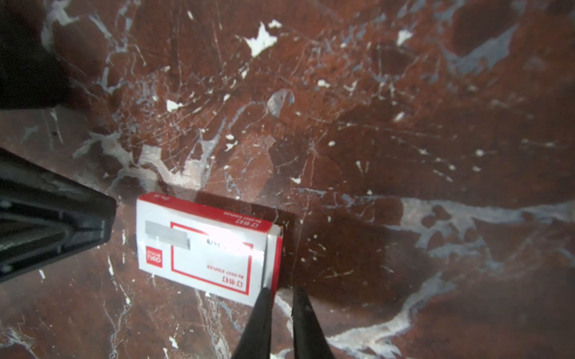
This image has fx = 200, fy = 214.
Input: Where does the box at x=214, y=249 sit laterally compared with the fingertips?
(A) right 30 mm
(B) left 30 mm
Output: (B) left 30 mm
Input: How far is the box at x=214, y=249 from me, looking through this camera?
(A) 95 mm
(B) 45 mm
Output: (A) 95 mm
